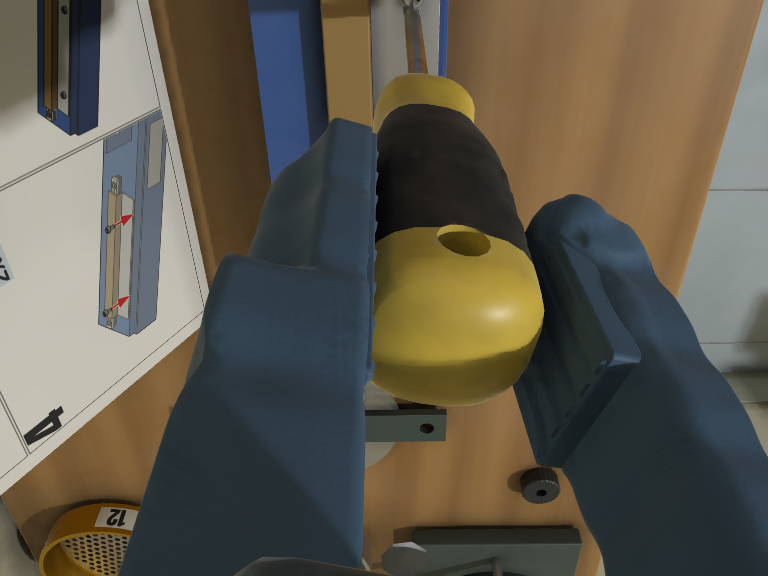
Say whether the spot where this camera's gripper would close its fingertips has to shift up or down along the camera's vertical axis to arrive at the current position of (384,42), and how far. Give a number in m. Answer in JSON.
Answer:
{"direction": "up", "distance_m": 0.084}

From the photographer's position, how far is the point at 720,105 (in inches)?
14.99

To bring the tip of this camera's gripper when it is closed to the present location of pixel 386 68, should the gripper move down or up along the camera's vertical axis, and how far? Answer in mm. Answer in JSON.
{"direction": "up", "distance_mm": 75}

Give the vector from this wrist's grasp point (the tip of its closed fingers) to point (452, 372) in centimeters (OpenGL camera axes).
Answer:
(1.6, -3.2, 3.3)

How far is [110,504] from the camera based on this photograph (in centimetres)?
57.9

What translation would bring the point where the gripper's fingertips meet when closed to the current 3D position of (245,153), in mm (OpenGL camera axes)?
(-71, 56, -249)

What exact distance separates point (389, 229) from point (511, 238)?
0.02m

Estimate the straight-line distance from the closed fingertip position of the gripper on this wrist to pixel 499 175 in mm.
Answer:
29

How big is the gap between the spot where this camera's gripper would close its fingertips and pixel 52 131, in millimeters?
227

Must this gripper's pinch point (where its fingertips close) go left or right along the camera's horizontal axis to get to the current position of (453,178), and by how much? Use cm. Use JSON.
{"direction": "right", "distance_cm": 1.8}

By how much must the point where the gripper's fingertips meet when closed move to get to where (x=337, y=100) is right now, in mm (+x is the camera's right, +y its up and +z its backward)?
(-14, 61, -156)

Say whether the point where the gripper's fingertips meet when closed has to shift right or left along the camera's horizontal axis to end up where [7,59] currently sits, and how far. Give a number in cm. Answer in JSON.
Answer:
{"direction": "left", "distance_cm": 14.7}

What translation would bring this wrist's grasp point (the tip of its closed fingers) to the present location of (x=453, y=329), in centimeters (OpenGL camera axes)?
(1.6, -2.5, 3.8)

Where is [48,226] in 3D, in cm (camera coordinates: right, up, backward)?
(-15.4, 2.8, -33.2)

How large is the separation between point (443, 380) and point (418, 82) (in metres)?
0.09

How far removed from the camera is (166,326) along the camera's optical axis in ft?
1.39

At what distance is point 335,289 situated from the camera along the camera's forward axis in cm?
9.3

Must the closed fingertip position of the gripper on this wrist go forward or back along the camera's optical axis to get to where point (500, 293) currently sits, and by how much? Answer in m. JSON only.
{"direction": "back", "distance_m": 0.038}

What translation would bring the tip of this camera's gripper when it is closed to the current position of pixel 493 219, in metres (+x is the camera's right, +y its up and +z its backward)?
(0.024, -0.007, 0.024)

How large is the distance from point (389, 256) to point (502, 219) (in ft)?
0.08
